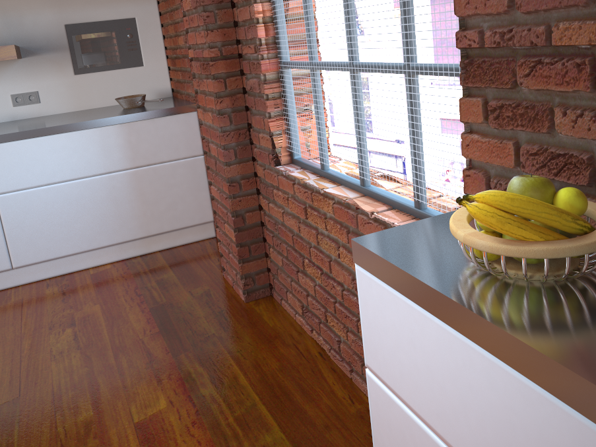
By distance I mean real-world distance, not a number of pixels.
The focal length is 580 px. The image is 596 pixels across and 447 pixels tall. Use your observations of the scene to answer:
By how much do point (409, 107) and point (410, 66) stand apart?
4.3 inches

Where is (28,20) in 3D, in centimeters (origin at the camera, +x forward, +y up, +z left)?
(362, 129, 173)

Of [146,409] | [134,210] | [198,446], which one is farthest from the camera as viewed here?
[134,210]

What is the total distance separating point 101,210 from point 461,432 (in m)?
2.93

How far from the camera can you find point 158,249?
364 centimetres

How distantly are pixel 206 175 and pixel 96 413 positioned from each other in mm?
1758

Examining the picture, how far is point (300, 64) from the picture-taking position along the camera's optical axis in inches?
83.4

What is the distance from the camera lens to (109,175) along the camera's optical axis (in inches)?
133

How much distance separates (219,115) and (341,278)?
3.20 feet

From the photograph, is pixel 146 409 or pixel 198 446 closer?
pixel 198 446

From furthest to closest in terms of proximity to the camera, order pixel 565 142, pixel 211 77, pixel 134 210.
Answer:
1. pixel 134 210
2. pixel 211 77
3. pixel 565 142

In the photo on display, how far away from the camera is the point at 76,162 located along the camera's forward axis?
10.8 feet

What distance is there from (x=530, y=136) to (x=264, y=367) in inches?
60.2

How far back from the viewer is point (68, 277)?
3410mm

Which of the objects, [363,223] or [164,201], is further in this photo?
[164,201]

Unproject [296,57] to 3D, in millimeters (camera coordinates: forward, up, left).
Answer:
(2311, 677, 8)

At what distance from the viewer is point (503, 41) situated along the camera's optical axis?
1.05m

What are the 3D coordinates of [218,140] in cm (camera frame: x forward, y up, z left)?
(263, 38, 36)

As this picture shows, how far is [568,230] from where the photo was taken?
787mm

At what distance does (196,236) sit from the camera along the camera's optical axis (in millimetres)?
3714

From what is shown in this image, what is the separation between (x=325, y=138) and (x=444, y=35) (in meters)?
4.38

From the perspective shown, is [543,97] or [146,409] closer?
[543,97]

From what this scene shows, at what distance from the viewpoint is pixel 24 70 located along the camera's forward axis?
12.1 feet
